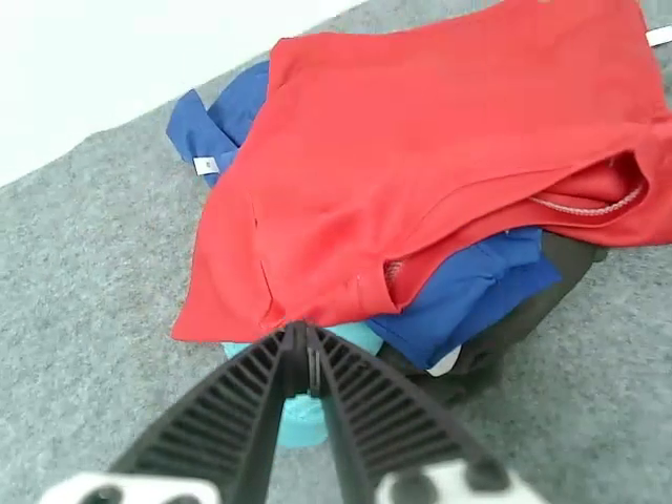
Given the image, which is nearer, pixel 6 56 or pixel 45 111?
pixel 6 56

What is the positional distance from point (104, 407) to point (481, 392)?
0.228 meters

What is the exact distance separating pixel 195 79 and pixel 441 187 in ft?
1.137

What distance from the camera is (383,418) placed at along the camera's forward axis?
3.65 inches

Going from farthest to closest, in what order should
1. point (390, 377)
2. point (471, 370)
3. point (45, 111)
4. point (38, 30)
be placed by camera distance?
1. point (45, 111)
2. point (38, 30)
3. point (471, 370)
4. point (390, 377)

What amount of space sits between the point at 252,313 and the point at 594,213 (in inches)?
6.58

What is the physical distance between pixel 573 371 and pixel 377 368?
17.8 centimetres

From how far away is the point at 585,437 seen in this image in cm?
22.6

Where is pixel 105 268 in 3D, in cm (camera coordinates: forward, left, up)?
(36.3, 17.4, -1.1)

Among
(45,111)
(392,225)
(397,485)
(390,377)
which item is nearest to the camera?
(397,485)

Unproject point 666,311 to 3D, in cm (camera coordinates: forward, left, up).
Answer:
(24.6, -17.2, -3.0)

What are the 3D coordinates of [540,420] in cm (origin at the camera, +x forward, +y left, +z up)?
(23.5, -10.2, -8.2)

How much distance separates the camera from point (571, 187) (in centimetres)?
20.8

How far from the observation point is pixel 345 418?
0.094 meters

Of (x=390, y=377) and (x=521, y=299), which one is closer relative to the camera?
(x=390, y=377)

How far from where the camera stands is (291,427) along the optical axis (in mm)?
235

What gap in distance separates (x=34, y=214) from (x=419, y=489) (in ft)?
1.488

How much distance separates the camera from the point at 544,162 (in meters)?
0.205

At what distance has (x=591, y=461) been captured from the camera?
8.68 inches

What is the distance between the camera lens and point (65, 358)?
328mm

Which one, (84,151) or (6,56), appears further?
(84,151)

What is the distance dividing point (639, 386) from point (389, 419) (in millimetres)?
198

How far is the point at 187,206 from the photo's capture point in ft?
1.238
